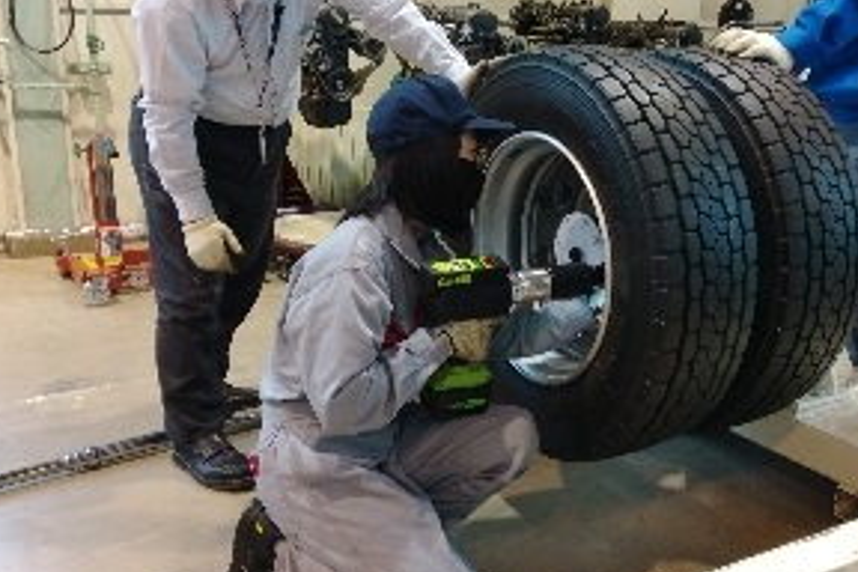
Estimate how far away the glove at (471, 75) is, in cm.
236.0
